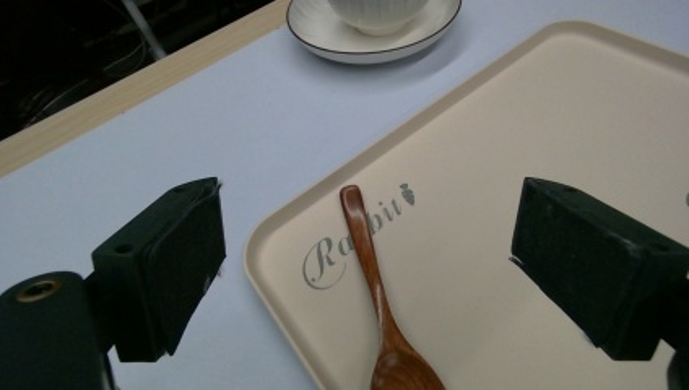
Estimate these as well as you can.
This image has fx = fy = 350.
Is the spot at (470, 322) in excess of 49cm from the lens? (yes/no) no
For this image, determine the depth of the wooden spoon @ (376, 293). Seen from the camera, the wooden spoon @ (376, 293) lies at a depth of 22.1cm.
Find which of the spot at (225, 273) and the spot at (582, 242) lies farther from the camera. Of the spot at (225, 273) and the spot at (582, 242), the one with the larger depth is the spot at (225, 273).
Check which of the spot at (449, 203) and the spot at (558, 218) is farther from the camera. Out of the spot at (449, 203) and the spot at (558, 218), the one further from the camera is the spot at (449, 203).
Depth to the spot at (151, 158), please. The estimated depth of the spot at (151, 158) from the camera is 32.6cm.
